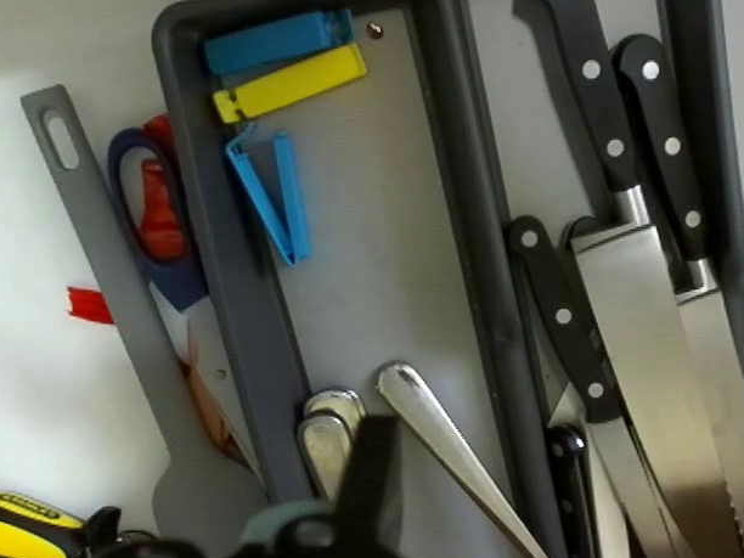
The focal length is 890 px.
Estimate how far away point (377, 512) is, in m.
0.127
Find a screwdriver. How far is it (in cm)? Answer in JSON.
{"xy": [5, 519], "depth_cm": 41.3}
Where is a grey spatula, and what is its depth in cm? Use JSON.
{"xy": [108, 240], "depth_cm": 39.0}
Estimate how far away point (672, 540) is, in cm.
44.4
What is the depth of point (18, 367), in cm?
41.7
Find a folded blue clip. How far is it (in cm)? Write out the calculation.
Position in the image: (269, 45)
Edge pixels: (205, 61), (351, 22)
Apparent span = √((351 − 205)² + (61 − 22)²) = 151 px
True span ≈ 6.1 cm
Distance = focal length × true span / apparent span = 890 × 6.1 / 151 = 36.0 cm
